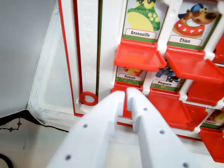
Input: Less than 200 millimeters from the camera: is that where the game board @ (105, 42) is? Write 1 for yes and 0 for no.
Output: 1
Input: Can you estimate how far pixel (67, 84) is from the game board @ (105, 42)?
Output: About 100 millimeters.
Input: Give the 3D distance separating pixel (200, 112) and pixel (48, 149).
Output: About 185 millimeters.
